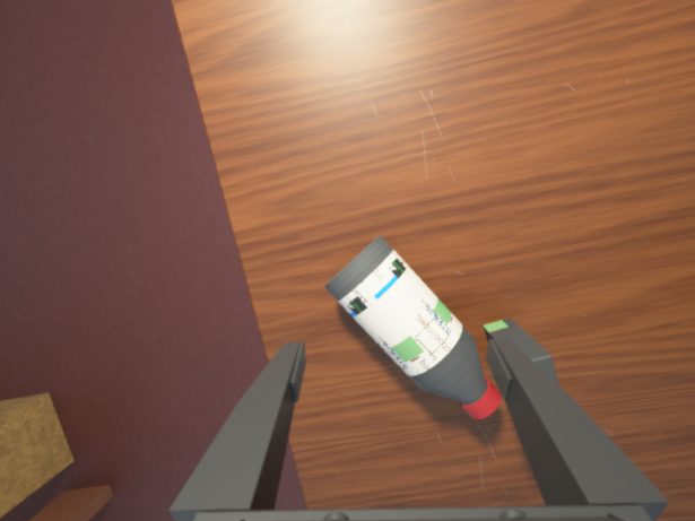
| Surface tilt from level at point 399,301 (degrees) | 21° |
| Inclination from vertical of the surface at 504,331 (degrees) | 0° |
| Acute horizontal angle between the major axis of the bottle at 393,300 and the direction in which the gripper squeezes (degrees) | 48° |
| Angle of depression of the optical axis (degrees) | 79° |
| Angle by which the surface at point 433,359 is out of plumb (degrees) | 89° |
